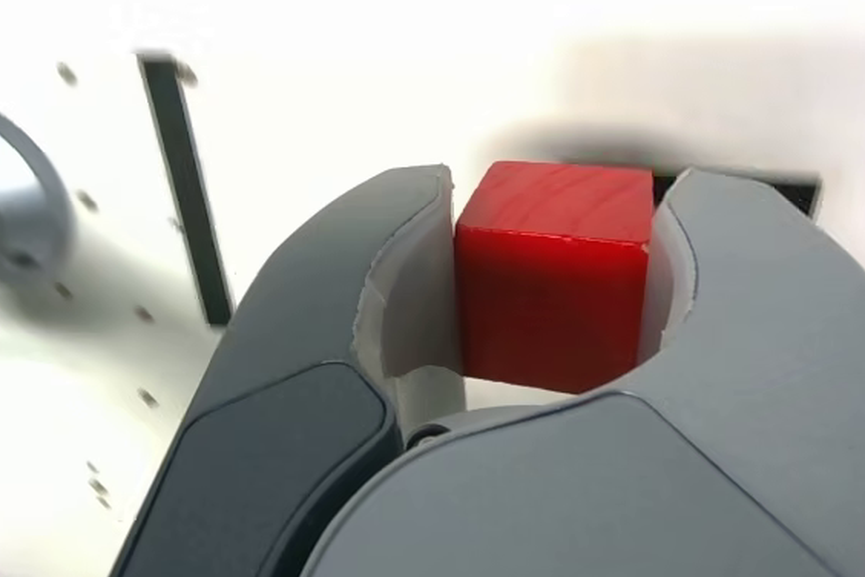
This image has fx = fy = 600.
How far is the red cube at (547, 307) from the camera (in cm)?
13.5
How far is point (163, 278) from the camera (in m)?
0.323
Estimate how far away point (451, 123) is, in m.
0.250
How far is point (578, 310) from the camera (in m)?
0.120
